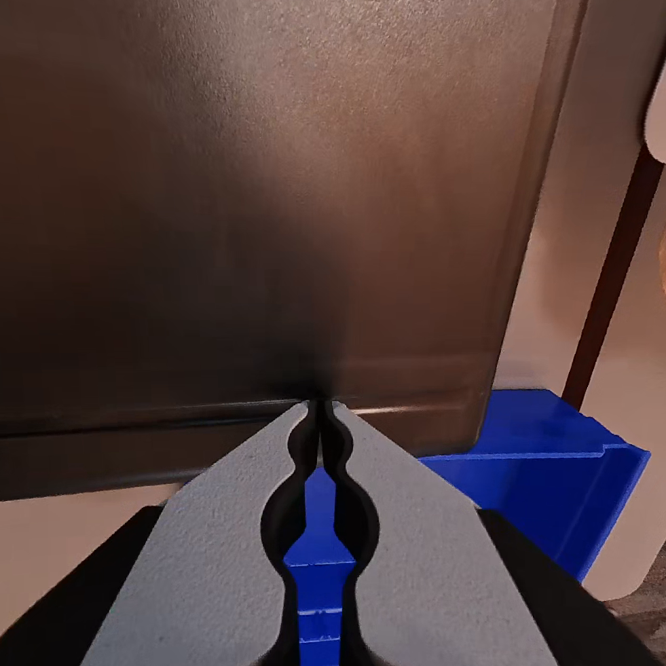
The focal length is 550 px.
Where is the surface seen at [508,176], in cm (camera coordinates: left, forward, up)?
(-4.0, 13.8, 3.4)

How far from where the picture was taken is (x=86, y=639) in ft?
0.207

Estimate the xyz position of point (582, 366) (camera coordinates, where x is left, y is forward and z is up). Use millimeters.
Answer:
(-195, 439, -31)

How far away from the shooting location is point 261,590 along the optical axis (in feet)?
0.237

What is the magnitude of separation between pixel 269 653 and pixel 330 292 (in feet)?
0.303

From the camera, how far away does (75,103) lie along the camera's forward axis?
4.50 inches

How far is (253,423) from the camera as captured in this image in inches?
5.95

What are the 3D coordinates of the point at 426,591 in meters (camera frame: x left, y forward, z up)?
(-0.013, 0.073, -0.037)

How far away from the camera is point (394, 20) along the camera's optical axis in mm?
121

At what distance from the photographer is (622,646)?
0.214ft

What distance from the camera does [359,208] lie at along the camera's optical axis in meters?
0.134

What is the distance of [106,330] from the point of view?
0.132 metres

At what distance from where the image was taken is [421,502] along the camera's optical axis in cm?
9.2
